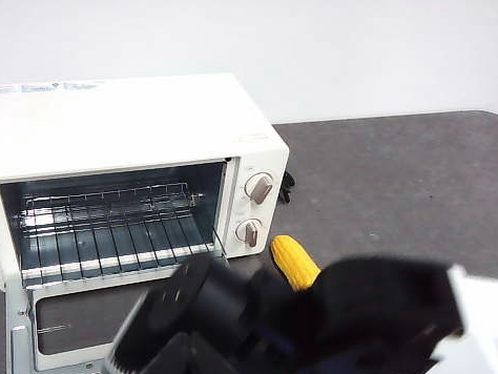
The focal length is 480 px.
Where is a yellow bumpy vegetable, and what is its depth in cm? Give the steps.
Location: (292, 260)
Opposite edges: (282, 269), (306, 251)
Size in pixels = sqrt((306 - 282)^2 + (269 - 251)^2) = 30 px
True size ≈ 4.3 cm
Distance from the camera = focal length * true size / size in pixels = 480 * 4.3 / 30 = 68.8 cm
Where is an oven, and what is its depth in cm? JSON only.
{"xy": [187, 157], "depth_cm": 53.1}
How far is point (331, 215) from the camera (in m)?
0.80
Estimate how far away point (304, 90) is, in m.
0.98
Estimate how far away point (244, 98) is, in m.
0.64
